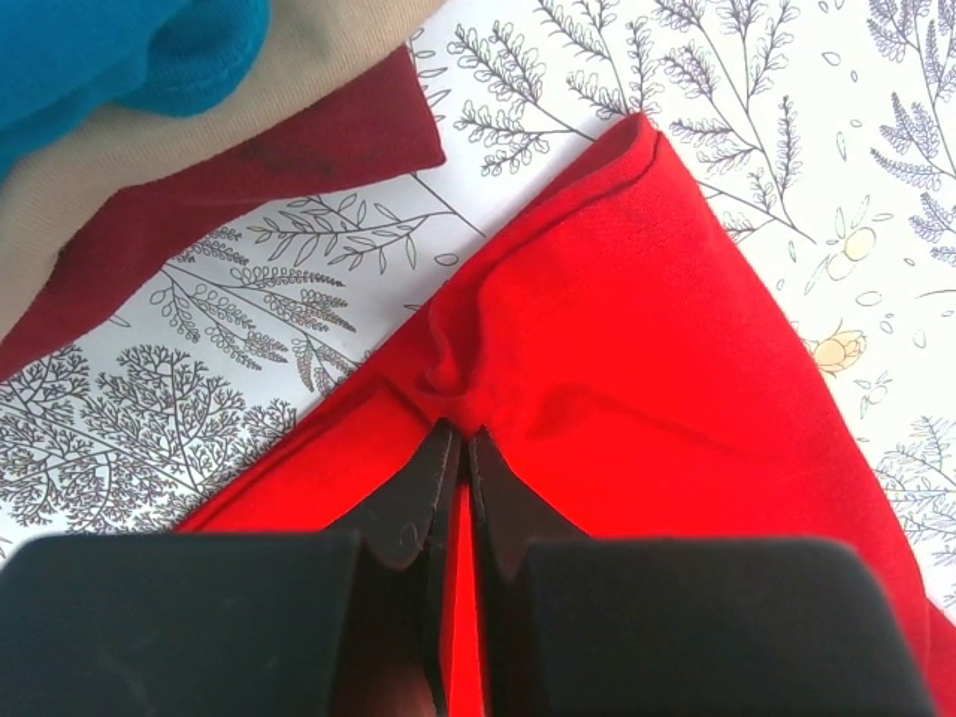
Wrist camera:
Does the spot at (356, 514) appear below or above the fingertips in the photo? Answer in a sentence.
In the photo, the spot at (356, 514) is below the fingertips.

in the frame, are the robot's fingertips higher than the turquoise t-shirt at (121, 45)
No.

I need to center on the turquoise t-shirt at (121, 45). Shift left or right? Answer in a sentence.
I'd say left.

